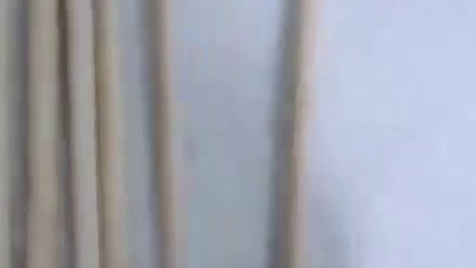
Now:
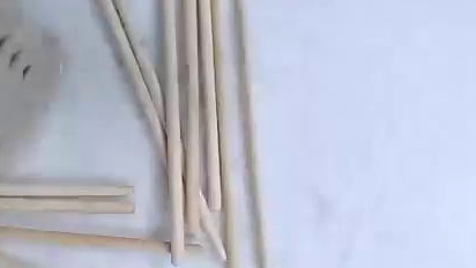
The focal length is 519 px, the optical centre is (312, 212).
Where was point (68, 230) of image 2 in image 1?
out of view
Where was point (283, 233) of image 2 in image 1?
out of view
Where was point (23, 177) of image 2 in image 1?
out of view
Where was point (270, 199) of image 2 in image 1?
out of view
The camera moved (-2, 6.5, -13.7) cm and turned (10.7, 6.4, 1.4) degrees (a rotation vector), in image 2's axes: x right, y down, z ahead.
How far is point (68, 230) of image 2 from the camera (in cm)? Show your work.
Same point in image 1: out of view, so can't triangulate
Depth by eye ≈ 22.5 cm
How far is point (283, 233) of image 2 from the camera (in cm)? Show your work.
Same point in image 1: out of view, so can't triangulate
Depth by eye ≈ 24.8 cm
